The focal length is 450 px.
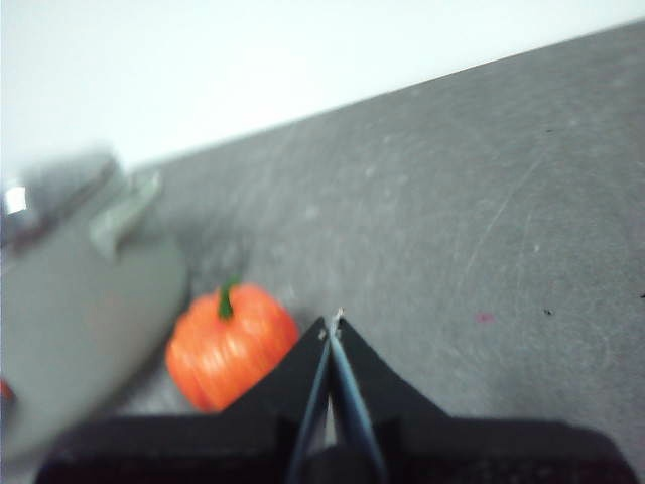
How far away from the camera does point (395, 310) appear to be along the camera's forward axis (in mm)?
319

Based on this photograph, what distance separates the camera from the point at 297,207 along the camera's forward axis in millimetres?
510

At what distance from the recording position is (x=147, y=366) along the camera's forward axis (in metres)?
0.364

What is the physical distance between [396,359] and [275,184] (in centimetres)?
35.7

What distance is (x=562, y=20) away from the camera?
2.112 ft

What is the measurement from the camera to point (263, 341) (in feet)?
0.916

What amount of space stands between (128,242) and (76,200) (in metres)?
0.044

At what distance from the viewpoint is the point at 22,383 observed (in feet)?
0.930

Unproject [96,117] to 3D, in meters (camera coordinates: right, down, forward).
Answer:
(-0.426, -0.224, 0.831)

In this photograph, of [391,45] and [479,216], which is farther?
[391,45]

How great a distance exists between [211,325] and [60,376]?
0.104 metres

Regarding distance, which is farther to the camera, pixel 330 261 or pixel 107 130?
pixel 107 130

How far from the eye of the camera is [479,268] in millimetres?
323

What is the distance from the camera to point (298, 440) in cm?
7.6

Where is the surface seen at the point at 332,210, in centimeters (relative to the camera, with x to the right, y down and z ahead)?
(0.2, -3.2, 47.4)

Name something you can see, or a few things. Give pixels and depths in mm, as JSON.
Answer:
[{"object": "pumpkin", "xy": [229, 344], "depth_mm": 276}]

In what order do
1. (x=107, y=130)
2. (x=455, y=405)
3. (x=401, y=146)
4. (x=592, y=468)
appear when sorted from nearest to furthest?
(x=592, y=468)
(x=455, y=405)
(x=401, y=146)
(x=107, y=130)

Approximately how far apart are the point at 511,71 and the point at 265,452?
672 mm
